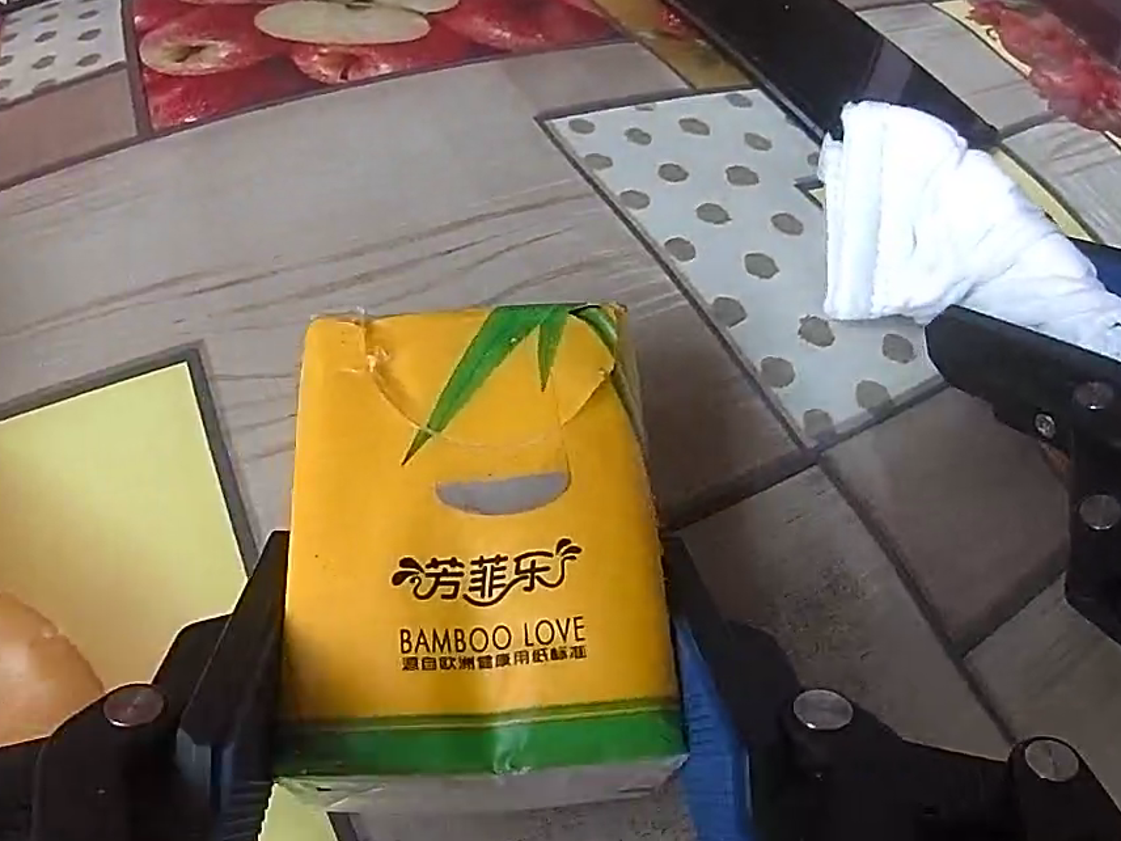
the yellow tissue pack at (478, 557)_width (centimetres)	5
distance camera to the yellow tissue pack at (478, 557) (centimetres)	10
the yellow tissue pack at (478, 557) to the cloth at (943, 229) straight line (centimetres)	12
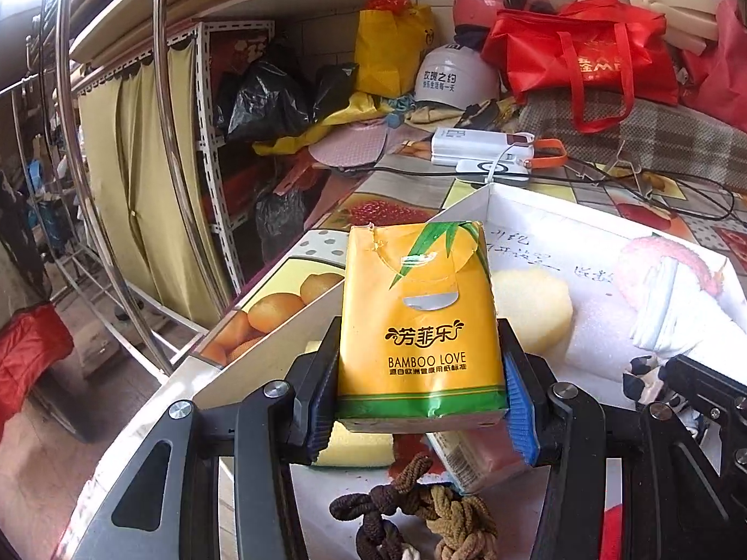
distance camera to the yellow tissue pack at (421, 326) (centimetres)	10
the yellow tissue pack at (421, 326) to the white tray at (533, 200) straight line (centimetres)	22
